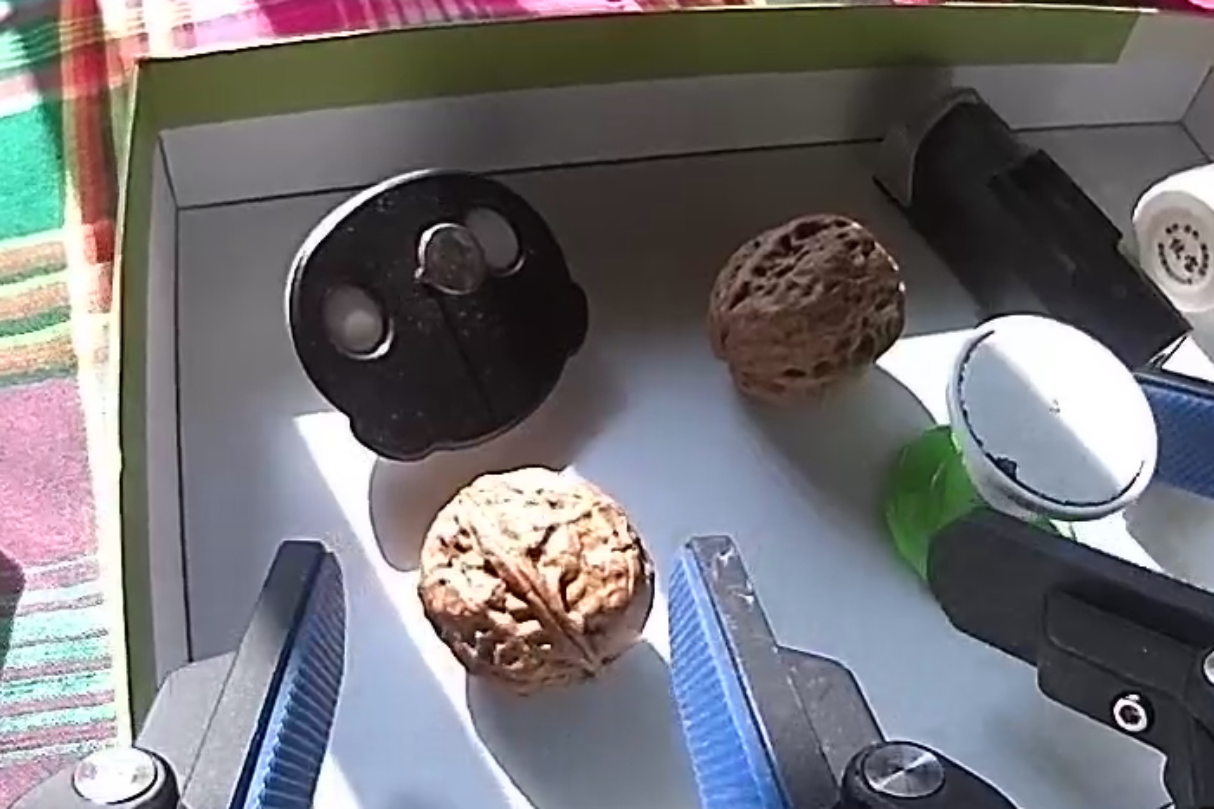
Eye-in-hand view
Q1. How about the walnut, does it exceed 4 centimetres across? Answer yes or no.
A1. No

